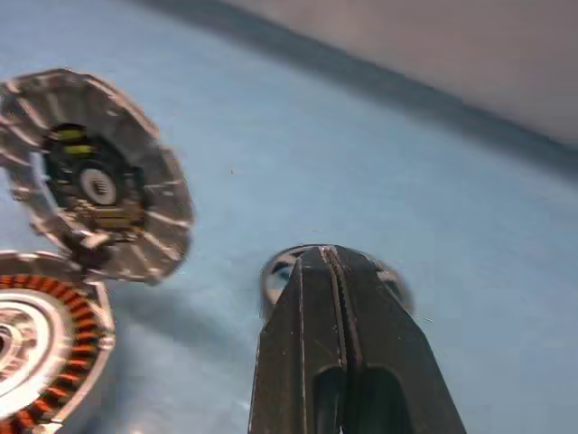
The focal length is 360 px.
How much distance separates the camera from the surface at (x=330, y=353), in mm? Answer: It's 61 mm away.
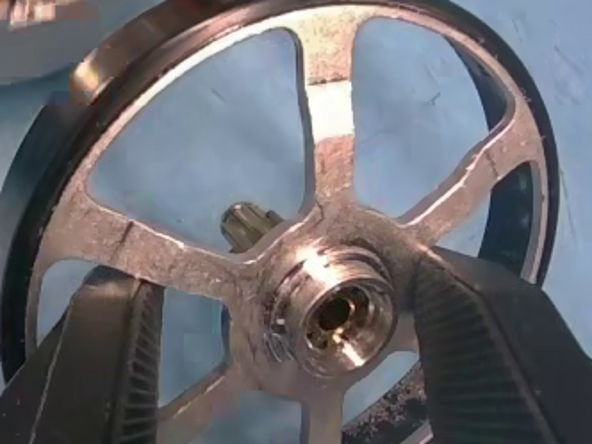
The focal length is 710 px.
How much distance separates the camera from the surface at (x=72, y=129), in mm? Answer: It's 80 mm away.
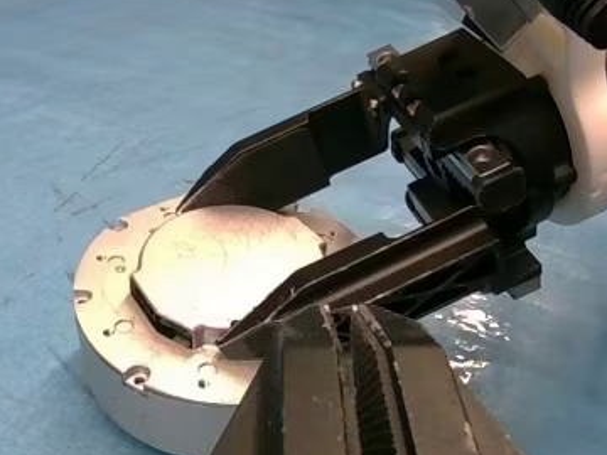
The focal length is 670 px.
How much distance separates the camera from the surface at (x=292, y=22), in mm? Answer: It's 573 mm away.
